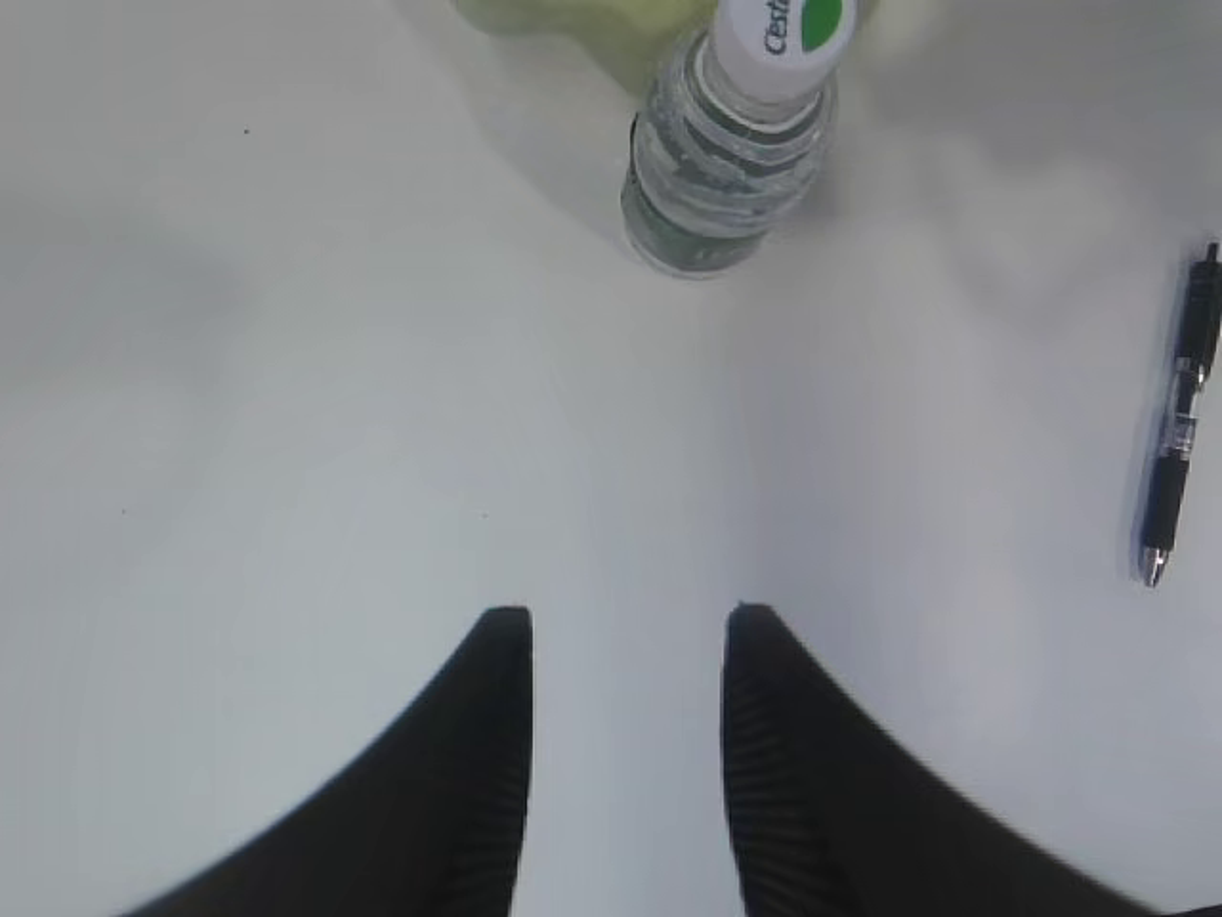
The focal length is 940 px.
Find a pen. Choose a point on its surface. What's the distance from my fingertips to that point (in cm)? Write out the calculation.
Where the fingertips would meet: at (632, 705), depth: about 12.0 cm
Pen: at (1180, 430), depth: about 40.0 cm
Forward = object depth - fingertip depth = 40.0 - 12.0 = 28.0 cm
Right of the fingertips: about 23.7 cm
Down from the fingertips: about -3.4 cm
Total distance = sqrt(forward^2 + right^2 + down^2) = sqrt(28.0^2 + 23.7^2 + (-3.4)^2) = 36.8 cm
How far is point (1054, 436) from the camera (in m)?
0.400
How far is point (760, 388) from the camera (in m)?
0.396
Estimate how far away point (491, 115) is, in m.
0.396
